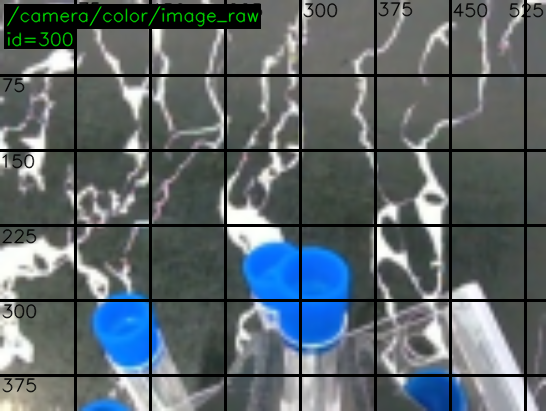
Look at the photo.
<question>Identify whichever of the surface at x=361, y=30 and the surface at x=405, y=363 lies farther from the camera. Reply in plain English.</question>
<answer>Of the two, the surface at x=361, y=30 and the surface at x=405, y=363, the farther is the surface at x=361, y=30.</answer>
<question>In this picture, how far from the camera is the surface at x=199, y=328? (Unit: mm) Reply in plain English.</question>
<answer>The surface at x=199, y=328 has a depth from the camera of 246 mm.</answer>
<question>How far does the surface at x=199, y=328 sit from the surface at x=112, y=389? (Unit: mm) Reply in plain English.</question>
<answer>The actual distance between the surface at x=112, y=389 and the surface at x=199, y=328 is close to 35 mm.</answer>
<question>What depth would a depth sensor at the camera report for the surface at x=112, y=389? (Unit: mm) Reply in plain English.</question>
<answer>The distance from the camera to the surface at x=112, y=389 is 242 mm.</answer>
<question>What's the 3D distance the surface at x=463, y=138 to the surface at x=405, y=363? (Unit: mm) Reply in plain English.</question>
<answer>A straight line from the surface at x=463, y=138 to the surface at x=405, y=363 would be 84 mm long.</answer>
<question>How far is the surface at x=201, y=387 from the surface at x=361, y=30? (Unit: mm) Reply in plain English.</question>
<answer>As the crow flies, the surface at x=201, y=387 to the surface at x=361, y=30 is 144 mm.</answer>
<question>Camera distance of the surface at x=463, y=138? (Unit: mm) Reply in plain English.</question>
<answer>The camera sees the surface at x=463, y=138 at a depth of 261 mm.</answer>
